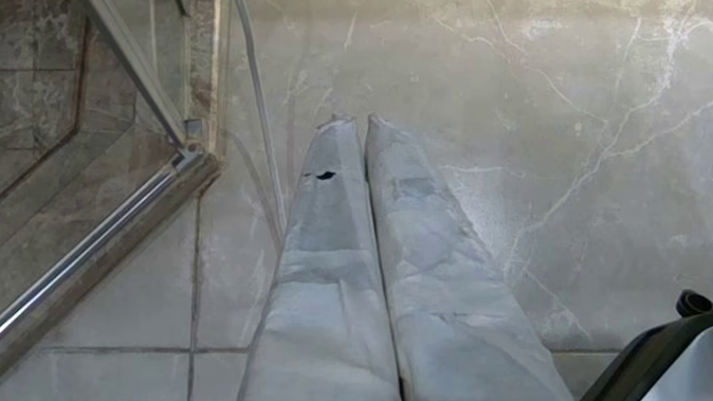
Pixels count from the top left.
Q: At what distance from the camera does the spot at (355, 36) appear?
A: The depth is 67.0 centimeters.
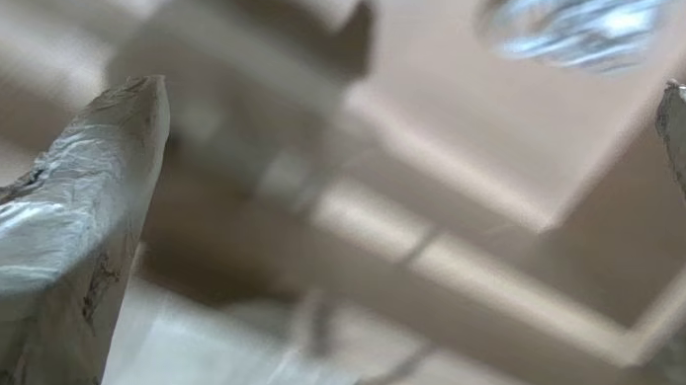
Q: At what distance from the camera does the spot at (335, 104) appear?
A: The depth is 38.9 centimeters.
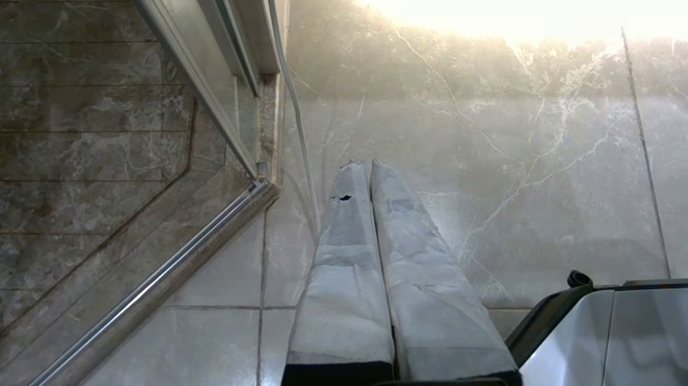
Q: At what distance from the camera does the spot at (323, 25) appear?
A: The depth is 71.5 centimeters.
